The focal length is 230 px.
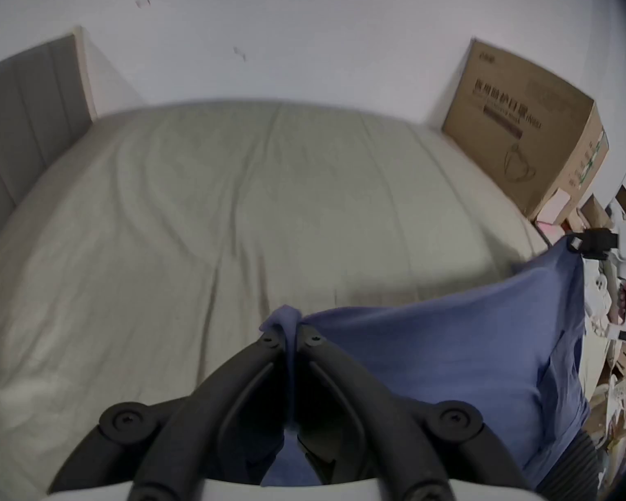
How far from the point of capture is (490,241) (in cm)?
42.3

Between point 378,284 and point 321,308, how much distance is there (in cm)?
8.9

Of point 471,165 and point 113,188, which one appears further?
point 471,165

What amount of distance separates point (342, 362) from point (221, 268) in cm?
22.9

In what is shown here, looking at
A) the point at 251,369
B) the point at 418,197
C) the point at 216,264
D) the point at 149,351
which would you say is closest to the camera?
the point at 251,369

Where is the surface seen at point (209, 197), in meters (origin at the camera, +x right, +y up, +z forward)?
(-0.165, 0.084, 0.341)

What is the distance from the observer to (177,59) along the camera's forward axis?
1.624ft

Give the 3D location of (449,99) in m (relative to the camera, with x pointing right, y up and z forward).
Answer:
(0.648, 0.667, 0.800)

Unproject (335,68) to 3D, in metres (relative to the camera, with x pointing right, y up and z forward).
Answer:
(0.098, 0.639, 0.652)

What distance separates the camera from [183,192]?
13.31 inches

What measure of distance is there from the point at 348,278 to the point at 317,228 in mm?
92

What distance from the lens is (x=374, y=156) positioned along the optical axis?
0.535m

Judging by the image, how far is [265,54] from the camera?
0.570 metres

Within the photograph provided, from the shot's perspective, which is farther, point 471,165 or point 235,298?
point 471,165

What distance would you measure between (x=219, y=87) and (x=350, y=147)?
521 millimetres

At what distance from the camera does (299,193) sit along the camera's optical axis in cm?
38.6

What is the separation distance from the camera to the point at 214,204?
0.333 m

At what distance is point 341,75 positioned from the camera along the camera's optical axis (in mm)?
679

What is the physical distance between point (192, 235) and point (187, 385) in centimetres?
19.4

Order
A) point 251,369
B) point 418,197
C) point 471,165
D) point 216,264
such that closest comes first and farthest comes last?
1. point 251,369
2. point 216,264
3. point 418,197
4. point 471,165

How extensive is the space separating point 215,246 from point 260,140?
1.036 ft

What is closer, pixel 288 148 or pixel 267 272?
pixel 267 272

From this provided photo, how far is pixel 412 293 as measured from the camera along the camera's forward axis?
303 mm
